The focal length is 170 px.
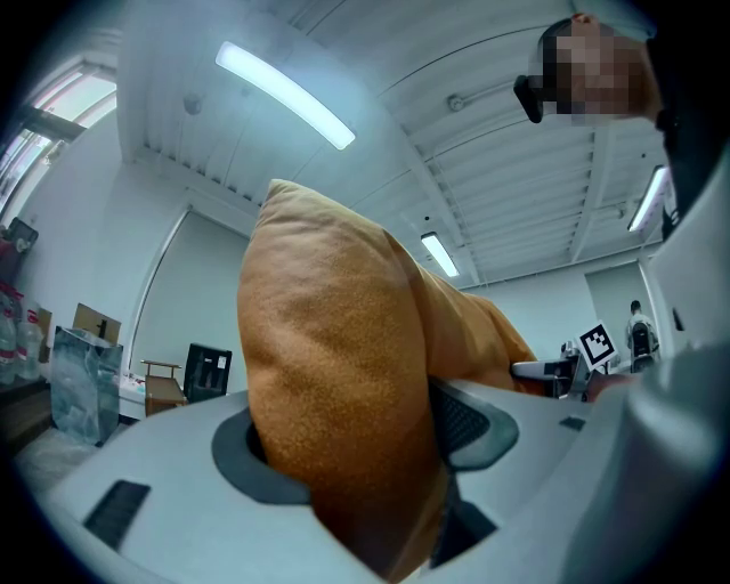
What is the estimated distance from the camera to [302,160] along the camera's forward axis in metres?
1.45

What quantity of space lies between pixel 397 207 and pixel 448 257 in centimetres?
96.7

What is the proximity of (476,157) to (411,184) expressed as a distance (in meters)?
0.71

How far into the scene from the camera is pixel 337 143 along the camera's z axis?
3.328 feet

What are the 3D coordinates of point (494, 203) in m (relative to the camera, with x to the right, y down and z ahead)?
(1.571, -1.088, 1.650)

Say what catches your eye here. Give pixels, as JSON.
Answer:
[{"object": "fabric", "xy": [343, 389]}]

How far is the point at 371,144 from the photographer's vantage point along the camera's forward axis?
1.27m

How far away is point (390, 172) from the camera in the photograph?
1.54 m

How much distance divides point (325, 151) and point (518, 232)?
2.74m

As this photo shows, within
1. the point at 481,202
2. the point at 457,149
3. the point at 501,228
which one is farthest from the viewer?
the point at 501,228

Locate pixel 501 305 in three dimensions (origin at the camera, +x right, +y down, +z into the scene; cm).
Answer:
(270.0, 23.4, 287.1)

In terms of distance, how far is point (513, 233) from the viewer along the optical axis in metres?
2.00

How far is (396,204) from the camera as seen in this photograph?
1.94 meters

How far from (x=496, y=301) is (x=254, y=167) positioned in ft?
14.60

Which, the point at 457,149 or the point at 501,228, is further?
the point at 501,228

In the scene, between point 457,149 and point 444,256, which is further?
point 444,256

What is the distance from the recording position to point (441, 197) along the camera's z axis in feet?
5.20

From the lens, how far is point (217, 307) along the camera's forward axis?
1.74 meters
